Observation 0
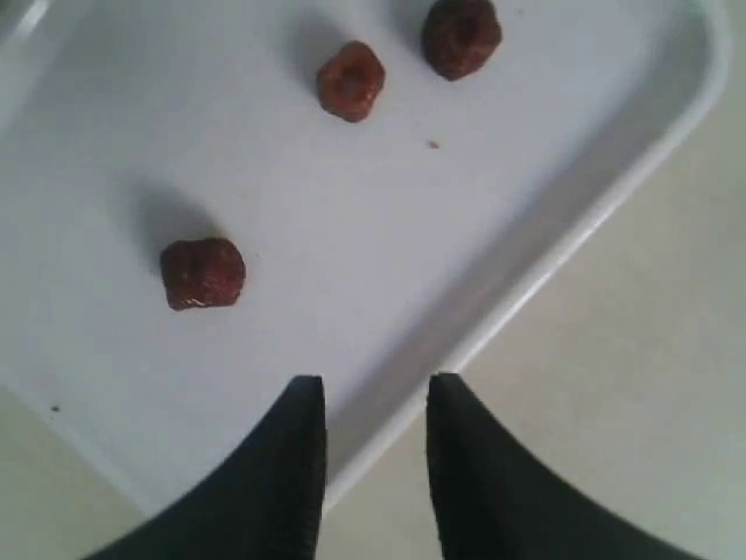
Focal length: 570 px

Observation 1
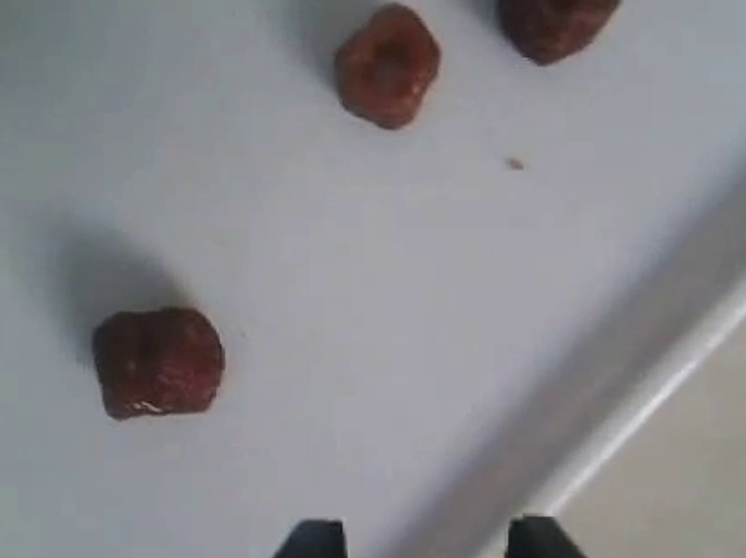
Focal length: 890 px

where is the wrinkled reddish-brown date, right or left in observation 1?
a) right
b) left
b
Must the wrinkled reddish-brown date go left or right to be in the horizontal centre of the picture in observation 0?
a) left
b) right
b
